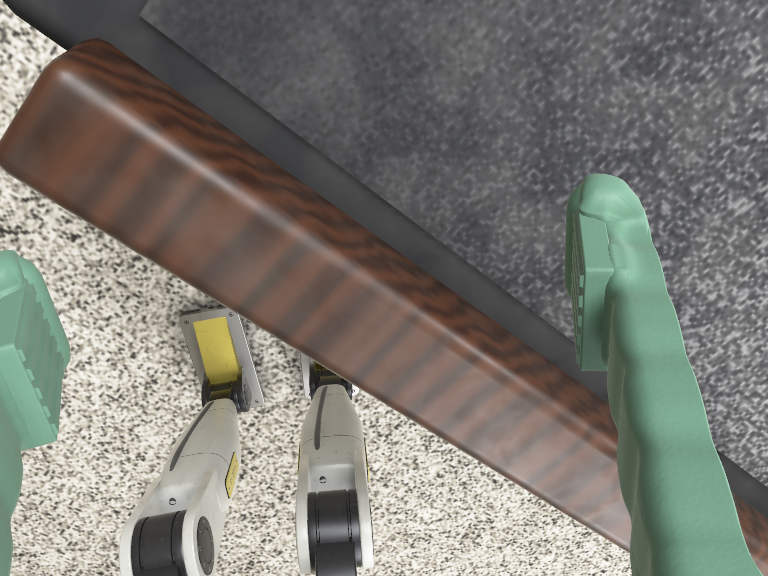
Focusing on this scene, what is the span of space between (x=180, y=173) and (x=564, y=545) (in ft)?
5.219

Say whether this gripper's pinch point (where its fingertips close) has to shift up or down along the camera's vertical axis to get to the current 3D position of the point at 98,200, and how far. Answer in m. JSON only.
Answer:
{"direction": "up", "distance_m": 0.034}

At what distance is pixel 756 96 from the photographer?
0.377 m

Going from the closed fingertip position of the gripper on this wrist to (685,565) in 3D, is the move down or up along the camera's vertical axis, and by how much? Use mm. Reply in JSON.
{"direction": "down", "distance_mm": 36}

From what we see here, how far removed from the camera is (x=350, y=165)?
37.3cm

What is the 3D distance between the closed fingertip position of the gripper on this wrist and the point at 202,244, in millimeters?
163

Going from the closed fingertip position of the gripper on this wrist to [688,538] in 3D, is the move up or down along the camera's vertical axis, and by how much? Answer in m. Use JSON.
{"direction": "down", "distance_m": 0.034}

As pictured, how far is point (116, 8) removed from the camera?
329 millimetres

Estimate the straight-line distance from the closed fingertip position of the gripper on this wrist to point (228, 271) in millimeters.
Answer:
166

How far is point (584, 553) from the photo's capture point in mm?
1683

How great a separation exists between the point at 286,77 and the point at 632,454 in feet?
0.945

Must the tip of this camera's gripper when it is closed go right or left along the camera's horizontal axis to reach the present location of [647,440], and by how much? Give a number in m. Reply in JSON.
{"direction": "right", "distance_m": 0.055}

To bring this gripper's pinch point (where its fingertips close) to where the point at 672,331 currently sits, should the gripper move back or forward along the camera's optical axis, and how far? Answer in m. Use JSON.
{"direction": "back", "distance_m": 0.057}

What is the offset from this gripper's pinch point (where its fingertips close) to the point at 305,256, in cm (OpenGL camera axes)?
(-1.9, 1.0, -15.7)

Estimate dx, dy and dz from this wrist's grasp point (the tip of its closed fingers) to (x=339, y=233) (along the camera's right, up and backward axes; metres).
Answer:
(-0.005, 0.023, -0.180)

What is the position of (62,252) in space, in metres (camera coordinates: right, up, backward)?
(-0.542, 0.060, -1.190)

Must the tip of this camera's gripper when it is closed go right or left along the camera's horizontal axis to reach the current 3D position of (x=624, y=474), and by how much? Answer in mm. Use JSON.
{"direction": "right", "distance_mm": 56}

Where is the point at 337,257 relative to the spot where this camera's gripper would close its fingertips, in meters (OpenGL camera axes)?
(-0.004, 0.010, -0.162)

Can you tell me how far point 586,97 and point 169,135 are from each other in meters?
0.211

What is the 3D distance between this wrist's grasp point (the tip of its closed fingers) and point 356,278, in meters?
0.166
